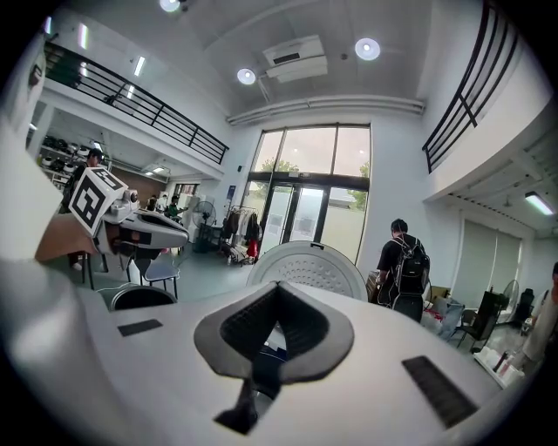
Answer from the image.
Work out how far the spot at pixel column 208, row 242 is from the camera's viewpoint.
11.9 feet

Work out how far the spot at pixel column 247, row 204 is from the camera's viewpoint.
13.1 feet

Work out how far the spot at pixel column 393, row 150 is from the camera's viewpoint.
7.3 feet

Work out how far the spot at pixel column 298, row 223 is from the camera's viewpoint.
10.6 feet

